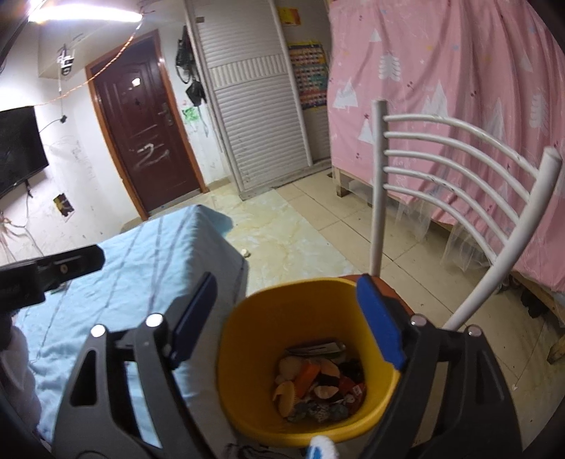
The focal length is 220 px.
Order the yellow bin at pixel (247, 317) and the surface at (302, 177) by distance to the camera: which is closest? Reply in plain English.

The yellow bin at pixel (247, 317) is the nearer one.

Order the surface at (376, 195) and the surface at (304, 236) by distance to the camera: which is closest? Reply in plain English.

The surface at (376, 195) is the nearer one.

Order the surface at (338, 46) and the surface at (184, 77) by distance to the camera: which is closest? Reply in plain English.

The surface at (338, 46) is the nearer one.

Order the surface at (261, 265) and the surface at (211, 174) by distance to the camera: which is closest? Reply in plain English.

The surface at (261, 265) is the nearer one.

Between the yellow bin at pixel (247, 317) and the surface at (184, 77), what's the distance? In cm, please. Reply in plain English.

Estimated: 194 cm.

